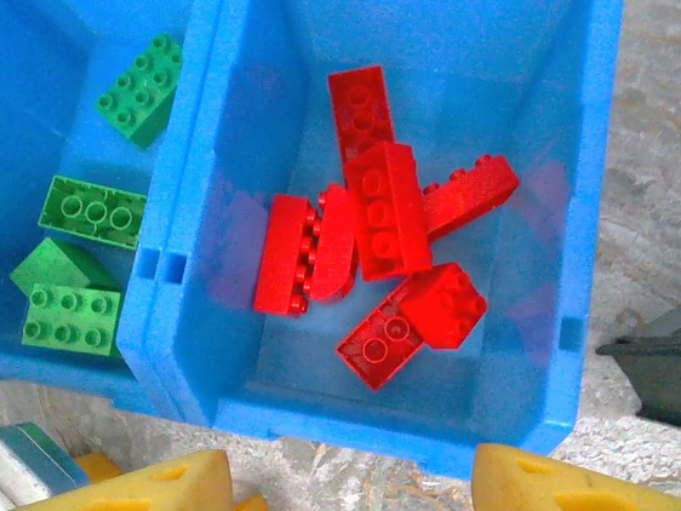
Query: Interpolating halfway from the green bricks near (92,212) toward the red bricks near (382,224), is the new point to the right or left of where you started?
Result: right
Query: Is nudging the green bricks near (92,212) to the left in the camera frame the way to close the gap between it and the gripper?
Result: no
